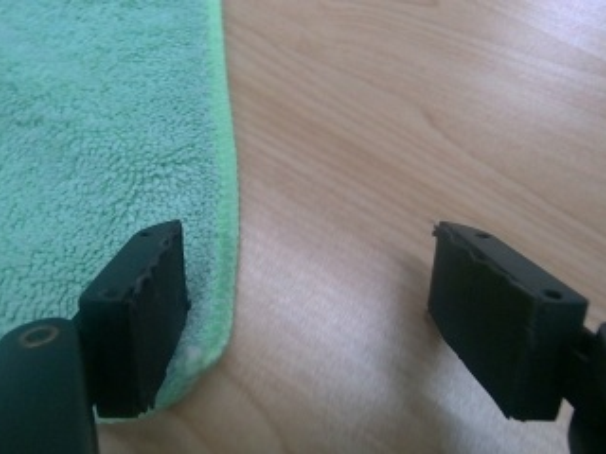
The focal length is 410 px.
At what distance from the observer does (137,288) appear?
66 millimetres

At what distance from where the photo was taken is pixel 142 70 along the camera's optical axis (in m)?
0.124

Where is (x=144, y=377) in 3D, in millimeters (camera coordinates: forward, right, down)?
(67, -27, 25)

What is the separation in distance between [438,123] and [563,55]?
0.057m

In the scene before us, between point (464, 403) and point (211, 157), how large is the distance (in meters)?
0.093

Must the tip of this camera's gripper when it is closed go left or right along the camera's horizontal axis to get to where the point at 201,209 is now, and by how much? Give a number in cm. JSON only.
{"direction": "left", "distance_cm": 2.7}

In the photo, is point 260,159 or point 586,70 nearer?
point 260,159

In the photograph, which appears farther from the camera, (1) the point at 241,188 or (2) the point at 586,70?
(2) the point at 586,70

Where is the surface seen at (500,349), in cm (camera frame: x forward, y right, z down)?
(7.2, 3.4, 2.1)

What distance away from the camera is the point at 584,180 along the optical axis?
129 mm

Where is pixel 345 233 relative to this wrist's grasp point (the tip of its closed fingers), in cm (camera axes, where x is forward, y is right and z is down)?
(0.3, 1.1, -0.7)

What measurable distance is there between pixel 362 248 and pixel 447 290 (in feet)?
0.101

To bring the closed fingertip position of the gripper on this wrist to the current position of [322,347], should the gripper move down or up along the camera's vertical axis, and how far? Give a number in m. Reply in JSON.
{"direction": "down", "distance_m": 0.021}

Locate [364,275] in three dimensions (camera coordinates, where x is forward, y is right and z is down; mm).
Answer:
(111, 16, 13)

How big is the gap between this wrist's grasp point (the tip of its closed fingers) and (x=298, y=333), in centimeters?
2.1

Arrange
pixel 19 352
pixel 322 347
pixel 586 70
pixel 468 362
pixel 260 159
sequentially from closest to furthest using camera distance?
pixel 19 352 → pixel 468 362 → pixel 322 347 → pixel 260 159 → pixel 586 70

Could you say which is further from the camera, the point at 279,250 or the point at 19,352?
the point at 279,250

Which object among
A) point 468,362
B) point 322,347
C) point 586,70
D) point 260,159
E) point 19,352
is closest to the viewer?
point 19,352

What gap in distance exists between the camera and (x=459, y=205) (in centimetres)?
12.2

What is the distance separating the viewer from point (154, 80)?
0.403ft

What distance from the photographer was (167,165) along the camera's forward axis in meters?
0.104

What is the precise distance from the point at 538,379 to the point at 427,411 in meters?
0.038

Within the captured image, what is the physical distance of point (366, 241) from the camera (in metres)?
0.115

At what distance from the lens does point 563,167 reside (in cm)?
13.0

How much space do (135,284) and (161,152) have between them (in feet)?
0.168

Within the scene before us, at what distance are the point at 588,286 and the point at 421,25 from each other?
101 mm

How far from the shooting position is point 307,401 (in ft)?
0.320
